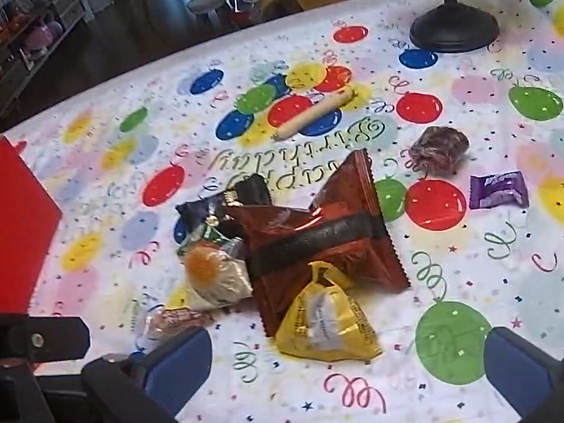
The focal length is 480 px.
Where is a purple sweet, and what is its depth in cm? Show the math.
Pixel: (499, 191)
Edges: (469, 190), (527, 190)
Apparent span = 527 - 469 = 58 px
Physical span ≈ 4.0 cm
Depth = focal length × physical span / apparent span = 480 × 4.0 / 58 = 33.1 cm
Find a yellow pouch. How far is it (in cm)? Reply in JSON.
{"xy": [325, 320], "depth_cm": 24.2}
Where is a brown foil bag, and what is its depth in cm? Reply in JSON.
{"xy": [322, 233], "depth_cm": 25.8}
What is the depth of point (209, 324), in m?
0.295
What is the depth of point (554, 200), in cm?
30.0
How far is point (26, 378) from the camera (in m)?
0.072
